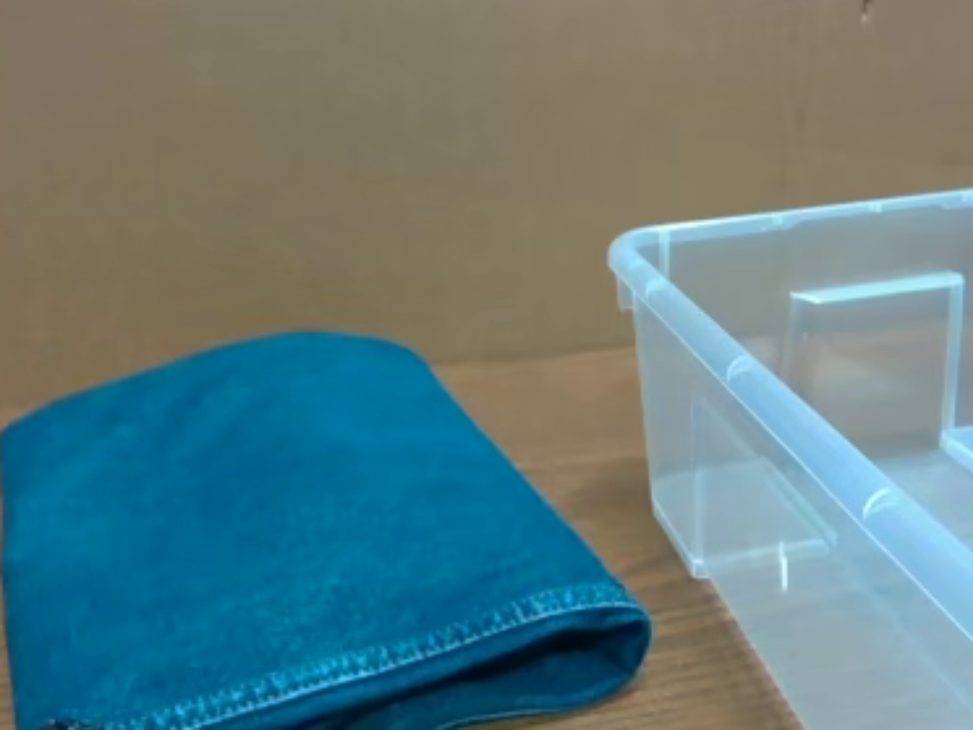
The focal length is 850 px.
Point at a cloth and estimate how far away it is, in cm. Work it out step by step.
Pixel: (304, 587)
Opposite edges: (11, 669), (520, 478)
Size in the image = sqrt((520 - 11)**2 + (669 - 478)**2) = 544 px
True size ~ 20.6 cm
Depth = focal length * true size / size in the image = 850 * 20.6 / 544 = 32.2 cm
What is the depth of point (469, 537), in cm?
33.3
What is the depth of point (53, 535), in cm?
36.0
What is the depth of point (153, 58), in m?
0.508
